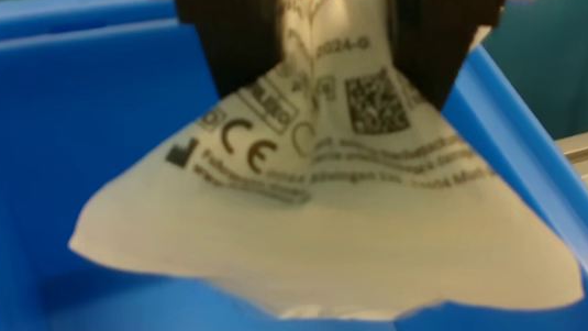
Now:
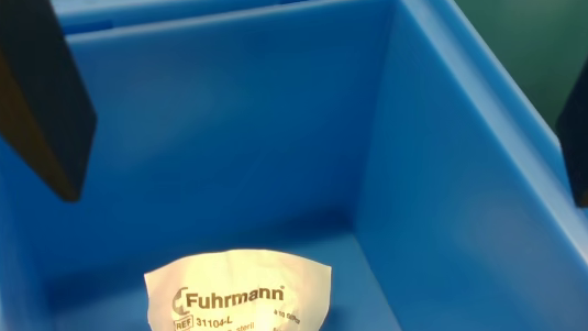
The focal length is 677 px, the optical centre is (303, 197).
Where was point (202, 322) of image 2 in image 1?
moved
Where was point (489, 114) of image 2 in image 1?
[483, 115]
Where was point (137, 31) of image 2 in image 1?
[130, 31]
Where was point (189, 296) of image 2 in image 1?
moved
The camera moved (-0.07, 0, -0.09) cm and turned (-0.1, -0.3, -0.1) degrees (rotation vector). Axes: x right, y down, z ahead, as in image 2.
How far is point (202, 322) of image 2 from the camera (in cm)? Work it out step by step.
Match in image 1: it moved, so can't triangulate
Depth by eye ≈ 20.9 cm
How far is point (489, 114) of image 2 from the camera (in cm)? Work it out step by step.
Match in image 1: (483, 115)
Lens distortion: small
With the camera's turn undone = (483, 115) rotated by (0.1, 0.3, 0.1) degrees = (487, 114)
Shift in x = 487 - 489 = -2 px, too small to triangulate
Depth by eye ≈ 18.6 cm
